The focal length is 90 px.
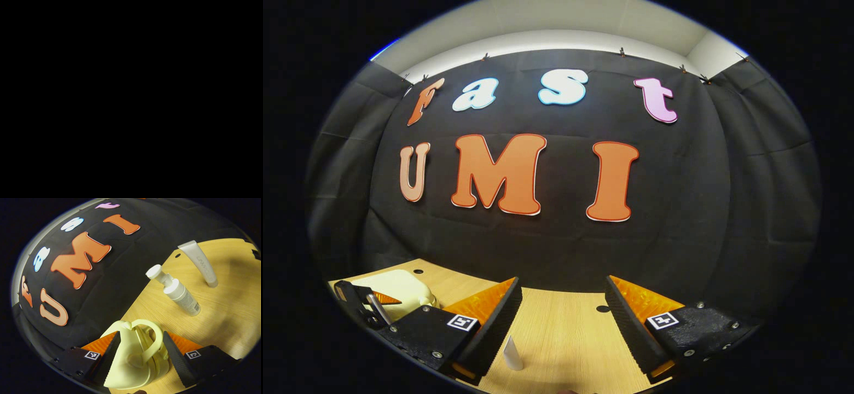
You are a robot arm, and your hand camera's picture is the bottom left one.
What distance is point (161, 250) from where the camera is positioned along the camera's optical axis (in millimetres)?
591

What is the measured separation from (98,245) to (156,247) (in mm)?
451

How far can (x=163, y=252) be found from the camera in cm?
59.7

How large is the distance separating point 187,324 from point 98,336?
2.585 feet

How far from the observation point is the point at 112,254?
536 mm

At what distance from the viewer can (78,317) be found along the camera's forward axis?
611mm

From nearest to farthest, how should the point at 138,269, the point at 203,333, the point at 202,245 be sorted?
the point at 203,333 → the point at 202,245 → the point at 138,269

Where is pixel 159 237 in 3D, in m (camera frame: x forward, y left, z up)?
(0.543, -0.227, 0.567)

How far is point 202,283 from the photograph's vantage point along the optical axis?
229 mm

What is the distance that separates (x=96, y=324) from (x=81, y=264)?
55.6 centimetres

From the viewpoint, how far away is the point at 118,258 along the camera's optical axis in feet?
1.826

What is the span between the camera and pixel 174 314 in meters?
0.275

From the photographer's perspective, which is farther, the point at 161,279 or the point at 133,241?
the point at 133,241

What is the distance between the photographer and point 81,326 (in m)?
0.640

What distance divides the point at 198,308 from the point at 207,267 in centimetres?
13.2

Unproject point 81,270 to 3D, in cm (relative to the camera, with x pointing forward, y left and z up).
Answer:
(51.3, 34.9, 19.5)

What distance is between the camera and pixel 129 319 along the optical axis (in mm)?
564

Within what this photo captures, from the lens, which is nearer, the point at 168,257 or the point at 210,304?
the point at 210,304

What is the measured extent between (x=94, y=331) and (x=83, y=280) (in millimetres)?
516

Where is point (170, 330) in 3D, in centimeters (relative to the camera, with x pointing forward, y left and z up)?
(24.5, -13.0, -13.0)

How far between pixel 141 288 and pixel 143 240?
45.2cm

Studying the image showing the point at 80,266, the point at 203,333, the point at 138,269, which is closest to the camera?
the point at 203,333

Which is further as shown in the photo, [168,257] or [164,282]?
[168,257]
